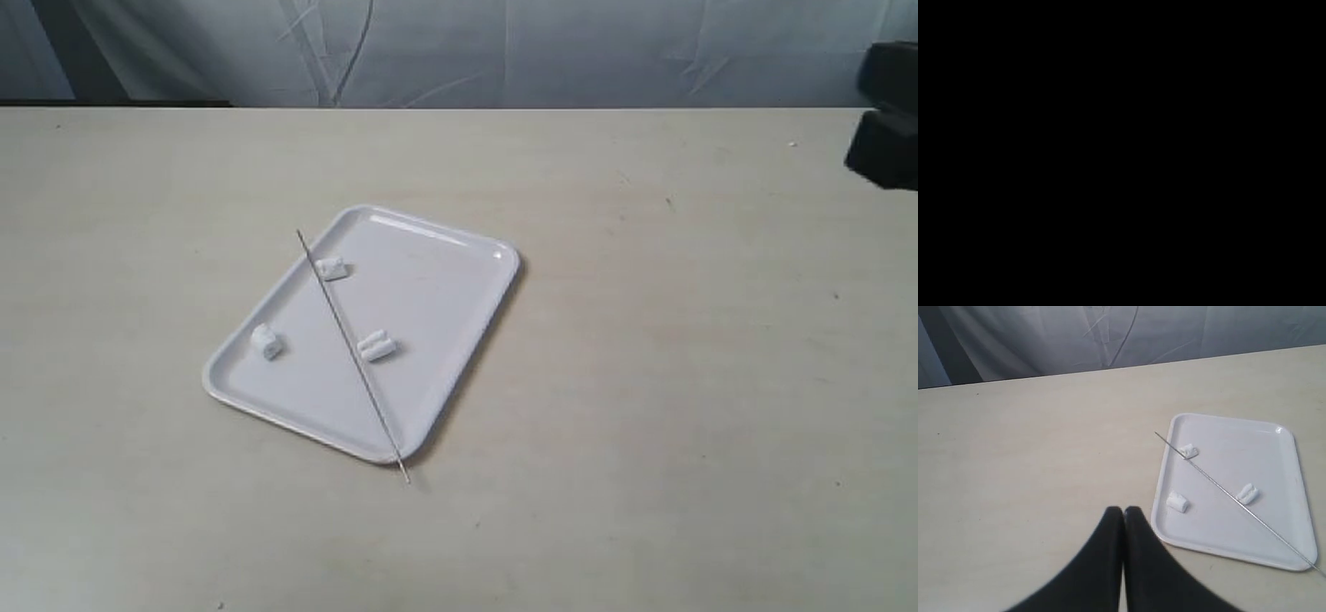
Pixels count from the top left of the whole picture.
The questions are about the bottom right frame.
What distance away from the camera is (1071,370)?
85.0cm

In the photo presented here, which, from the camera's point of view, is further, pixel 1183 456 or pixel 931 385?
pixel 931 385

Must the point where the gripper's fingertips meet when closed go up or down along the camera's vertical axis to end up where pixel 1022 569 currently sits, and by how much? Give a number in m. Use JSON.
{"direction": "down", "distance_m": 0.115}

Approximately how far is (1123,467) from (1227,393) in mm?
285

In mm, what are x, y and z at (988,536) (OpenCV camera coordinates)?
(-170, 117, 403)

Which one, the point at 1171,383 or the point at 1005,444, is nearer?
the point at 1005,444

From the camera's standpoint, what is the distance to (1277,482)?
0.455m

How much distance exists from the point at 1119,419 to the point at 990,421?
234mm

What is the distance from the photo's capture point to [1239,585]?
1.155 ft

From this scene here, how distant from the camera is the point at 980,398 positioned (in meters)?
0.625

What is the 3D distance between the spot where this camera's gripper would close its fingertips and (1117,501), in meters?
0.322

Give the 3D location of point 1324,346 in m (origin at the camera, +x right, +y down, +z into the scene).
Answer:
(0.485, -0.235, 0.756)

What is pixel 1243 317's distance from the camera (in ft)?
2.612

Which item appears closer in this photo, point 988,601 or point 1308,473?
point 988,601

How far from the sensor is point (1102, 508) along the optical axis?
1.414ft

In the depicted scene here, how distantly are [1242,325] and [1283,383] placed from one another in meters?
0.247

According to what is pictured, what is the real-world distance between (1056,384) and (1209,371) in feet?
1.088

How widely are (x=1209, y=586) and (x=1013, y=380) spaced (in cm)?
54.5

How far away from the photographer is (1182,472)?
1.552 feet

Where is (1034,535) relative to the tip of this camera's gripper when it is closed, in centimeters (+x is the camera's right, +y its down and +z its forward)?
(-11.2, 8.4, 28.3)

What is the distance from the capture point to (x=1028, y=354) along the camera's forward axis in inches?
33.15

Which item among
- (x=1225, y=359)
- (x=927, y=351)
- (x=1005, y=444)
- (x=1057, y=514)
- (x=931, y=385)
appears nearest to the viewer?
(x=1057, y=514)

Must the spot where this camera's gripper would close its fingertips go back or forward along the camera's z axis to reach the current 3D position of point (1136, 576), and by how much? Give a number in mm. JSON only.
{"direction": "back", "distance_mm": 47}

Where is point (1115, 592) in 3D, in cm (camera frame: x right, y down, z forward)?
(-0.1, 3.1, 6.8)

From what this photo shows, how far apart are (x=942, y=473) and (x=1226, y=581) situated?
0.425 meters

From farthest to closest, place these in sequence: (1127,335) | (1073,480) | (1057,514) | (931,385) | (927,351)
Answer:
(931,385) > (927,351) > (1127,335) > (1073,480) > (1057,514)

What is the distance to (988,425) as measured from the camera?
0.563 metres
